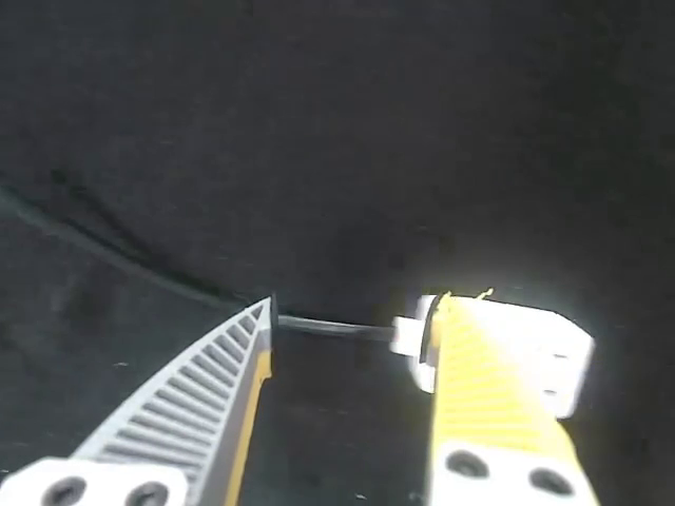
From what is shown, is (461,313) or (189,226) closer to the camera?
(461,313)

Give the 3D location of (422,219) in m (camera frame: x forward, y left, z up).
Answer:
(0.154, -0.031, 0.008)

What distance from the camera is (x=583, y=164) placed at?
153mm

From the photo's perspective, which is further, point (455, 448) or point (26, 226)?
point (26, 226)

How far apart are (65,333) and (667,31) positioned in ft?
0.69

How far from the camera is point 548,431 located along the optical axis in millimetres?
80

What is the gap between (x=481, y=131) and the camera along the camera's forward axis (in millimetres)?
149

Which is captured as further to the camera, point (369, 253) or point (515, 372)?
point (369, 253)

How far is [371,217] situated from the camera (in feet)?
0.50

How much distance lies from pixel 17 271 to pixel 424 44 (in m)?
0.14

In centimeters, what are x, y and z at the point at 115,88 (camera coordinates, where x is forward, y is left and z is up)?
(14.0, 6.1, 4.6)

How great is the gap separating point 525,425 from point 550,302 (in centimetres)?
8.9

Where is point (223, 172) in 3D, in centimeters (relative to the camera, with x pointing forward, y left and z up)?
(14.7, 3.1, 2.2)

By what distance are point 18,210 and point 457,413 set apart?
13.6 cm

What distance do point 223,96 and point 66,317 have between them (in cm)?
8.5

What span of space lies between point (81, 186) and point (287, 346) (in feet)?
0.27

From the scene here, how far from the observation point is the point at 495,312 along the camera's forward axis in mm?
135

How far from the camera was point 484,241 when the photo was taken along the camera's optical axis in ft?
0.51

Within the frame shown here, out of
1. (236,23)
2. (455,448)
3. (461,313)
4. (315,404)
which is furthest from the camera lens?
(315,404)

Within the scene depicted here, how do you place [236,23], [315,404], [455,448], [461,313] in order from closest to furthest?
[455,448], [461,313], [236,23], [315,404]

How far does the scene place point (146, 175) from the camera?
0.15m

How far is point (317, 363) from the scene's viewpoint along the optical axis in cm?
16.1

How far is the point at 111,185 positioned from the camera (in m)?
0.15
